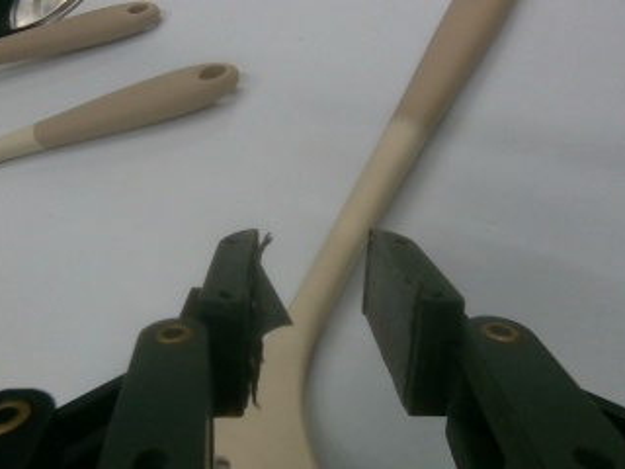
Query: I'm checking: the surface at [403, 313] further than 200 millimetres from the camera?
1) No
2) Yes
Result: 1)
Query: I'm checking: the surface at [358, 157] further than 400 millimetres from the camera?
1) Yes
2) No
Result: 2)
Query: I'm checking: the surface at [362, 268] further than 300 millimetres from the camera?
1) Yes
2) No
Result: 2)
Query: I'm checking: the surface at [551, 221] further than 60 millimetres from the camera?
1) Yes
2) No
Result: 1)
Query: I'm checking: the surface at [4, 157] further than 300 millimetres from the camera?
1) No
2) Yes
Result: 1)
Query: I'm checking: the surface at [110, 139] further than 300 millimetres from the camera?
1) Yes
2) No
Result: 2)
